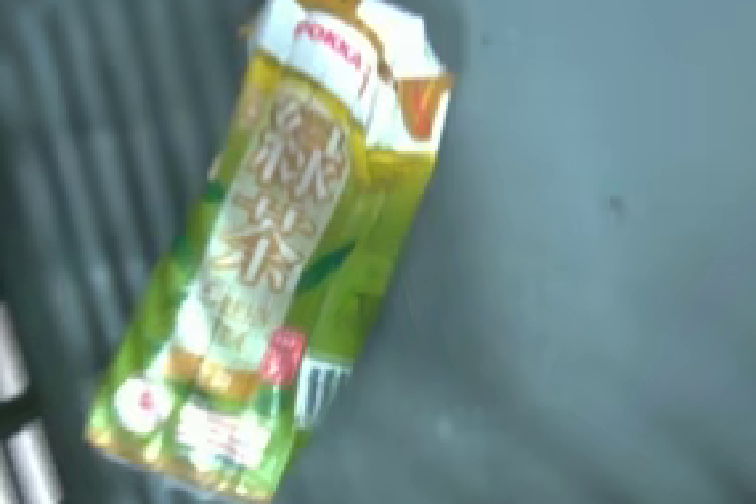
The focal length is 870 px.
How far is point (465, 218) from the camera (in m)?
0.260
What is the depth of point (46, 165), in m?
0.251
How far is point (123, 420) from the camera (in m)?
0.226
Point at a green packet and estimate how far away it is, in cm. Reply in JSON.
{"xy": [242, 346], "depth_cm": 22.1}
